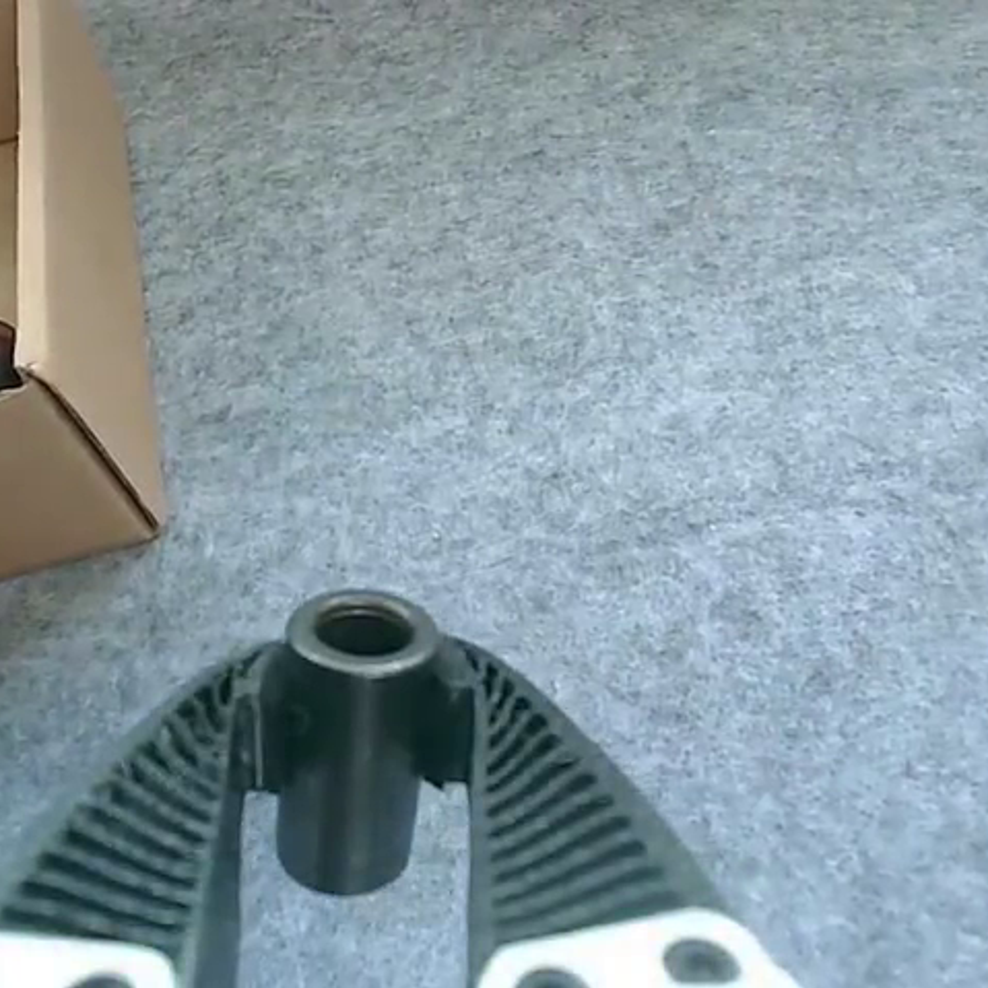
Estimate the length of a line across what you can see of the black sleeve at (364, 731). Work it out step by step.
Physical span ≈ 4.1 cm
Opposite edges: (364, 590), (364, 892)
Apparent span = 892 − 590 = 302 px
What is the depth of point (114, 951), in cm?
7.6
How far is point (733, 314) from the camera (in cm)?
25.0
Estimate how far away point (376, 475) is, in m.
0.235
